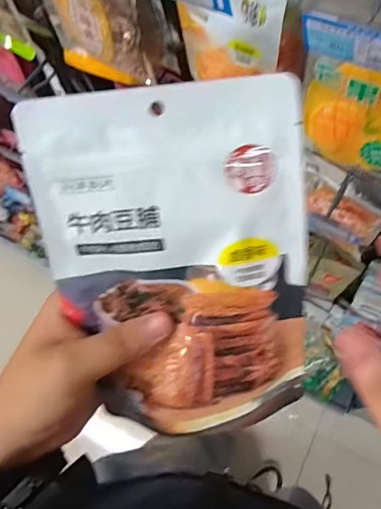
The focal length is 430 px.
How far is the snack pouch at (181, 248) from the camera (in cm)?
26.9
